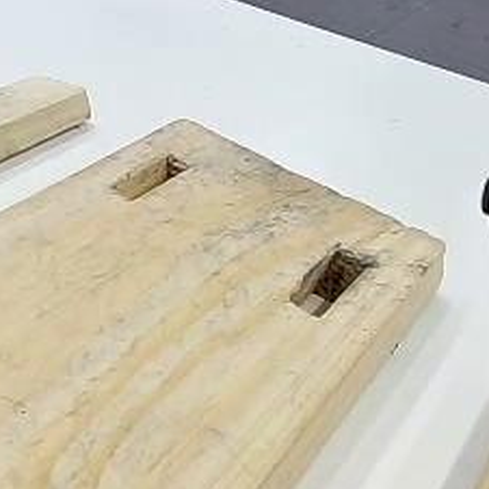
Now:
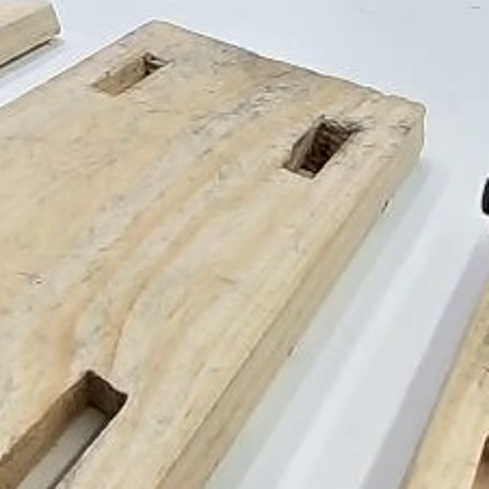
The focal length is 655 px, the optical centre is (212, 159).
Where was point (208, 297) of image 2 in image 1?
[193, 450]
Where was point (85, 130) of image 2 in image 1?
[96, 238]
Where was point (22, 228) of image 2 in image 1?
[17, 345]
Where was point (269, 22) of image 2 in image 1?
[298, 124]
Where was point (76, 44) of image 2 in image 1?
[105, 130]
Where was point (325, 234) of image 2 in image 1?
[324, 387]
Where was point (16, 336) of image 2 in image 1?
out of view
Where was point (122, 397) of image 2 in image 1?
out of view
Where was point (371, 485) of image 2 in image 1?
out of view
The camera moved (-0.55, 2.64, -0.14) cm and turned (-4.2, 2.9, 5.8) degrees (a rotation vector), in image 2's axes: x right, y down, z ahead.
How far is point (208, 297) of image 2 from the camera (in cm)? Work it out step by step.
Match in image 1: (193, 450)
Lens distortion: small
Corrected for the turn = (193, 450) rotated by (4.2, -2.9, -5.8) degrees = (187, 397)
Shift in y = 397 - 297 = 100 px
Pixels from centre = 397 - 159 = 238 px
Depth = (focal length * move down - pixels from centre * move ahead) / shift = (655 * 2.64 - 238 * (-0.14)) / 100 = (1729.2 - (-33.32)) / 100 = 1762.52 / 100 = 17.6 cm
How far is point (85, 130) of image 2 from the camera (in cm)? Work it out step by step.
Match in image 1: (96, 238)
Lens distortion: small
Corrected for the turn = (96, 238) rotated by (4.2, -2.9, -5.8) degrees = (69, 203)
Shift in y = 203 - 130 = 73 px
Pixels from centre = 203 - 159 = 44 px
Depth = (focal length * move down - pixels from centre * move ahead) / shift = (655 * 2.64 - 44 * (-0.14)) / 73 = (1729.2 - (-6.16)) / 73 = 1735.36 / 73 = 23.8 cm
